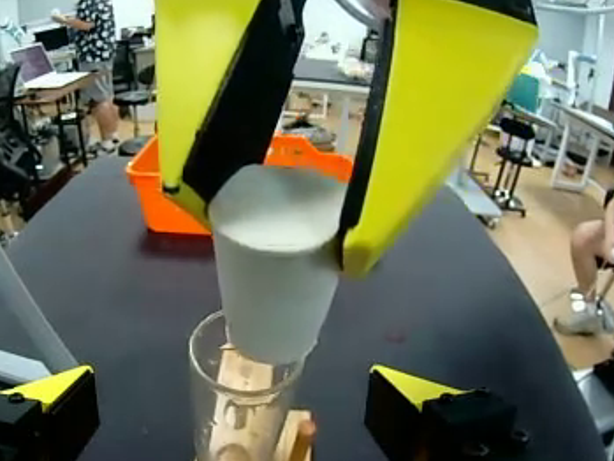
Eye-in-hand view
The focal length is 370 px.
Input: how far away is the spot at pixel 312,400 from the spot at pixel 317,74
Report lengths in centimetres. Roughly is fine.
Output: 171 centimetres
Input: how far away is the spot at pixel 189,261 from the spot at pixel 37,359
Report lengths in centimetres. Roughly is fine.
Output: 20 centimetres
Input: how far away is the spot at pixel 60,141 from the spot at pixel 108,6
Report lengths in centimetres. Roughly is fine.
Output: 104 centimetres
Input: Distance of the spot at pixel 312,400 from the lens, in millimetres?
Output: 277 millimetres
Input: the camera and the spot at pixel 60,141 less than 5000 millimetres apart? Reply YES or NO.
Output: YES
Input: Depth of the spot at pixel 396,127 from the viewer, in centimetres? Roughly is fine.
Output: 7 centimetres
